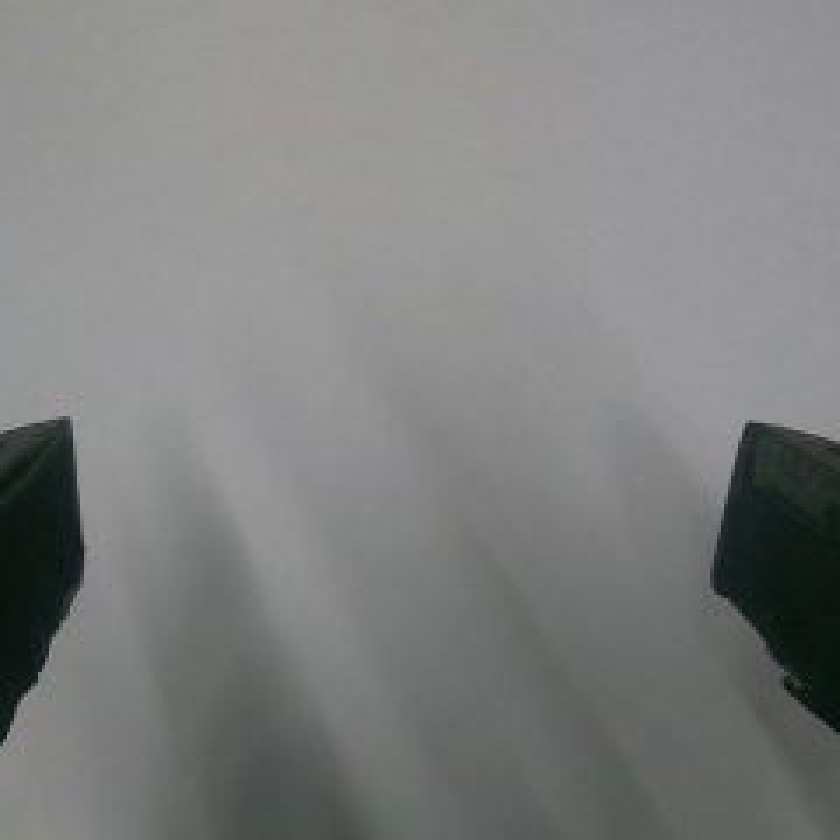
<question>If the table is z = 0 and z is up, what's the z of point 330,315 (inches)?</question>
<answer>0.0 in</answer>
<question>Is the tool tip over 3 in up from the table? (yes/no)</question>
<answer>No</answer>
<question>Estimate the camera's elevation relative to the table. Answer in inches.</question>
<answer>5.3 in</answer>
